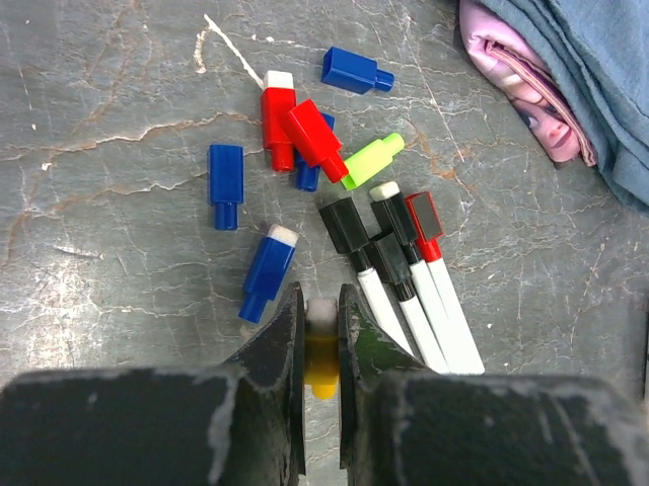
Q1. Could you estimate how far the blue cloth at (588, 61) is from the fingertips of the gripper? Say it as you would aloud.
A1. Seven inches

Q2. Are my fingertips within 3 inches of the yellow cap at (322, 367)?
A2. Yes

